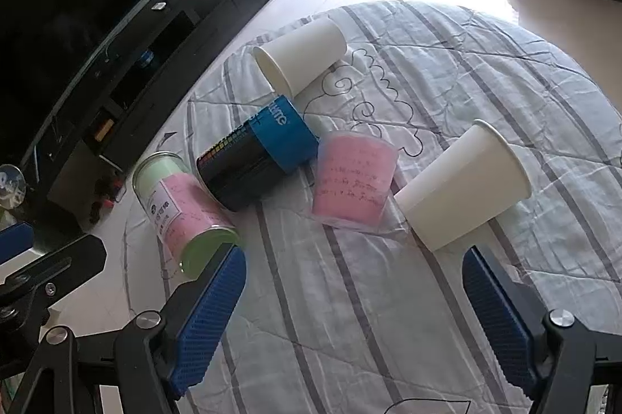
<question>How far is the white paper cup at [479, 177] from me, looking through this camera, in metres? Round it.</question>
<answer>0.23</answer>
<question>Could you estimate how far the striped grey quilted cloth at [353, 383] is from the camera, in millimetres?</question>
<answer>227</answer>
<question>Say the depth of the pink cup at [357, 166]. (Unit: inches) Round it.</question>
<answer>10</answer>
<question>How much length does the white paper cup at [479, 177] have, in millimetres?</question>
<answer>87</answer>
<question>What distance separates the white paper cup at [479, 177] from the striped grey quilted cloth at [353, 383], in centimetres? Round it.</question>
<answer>18</answer>
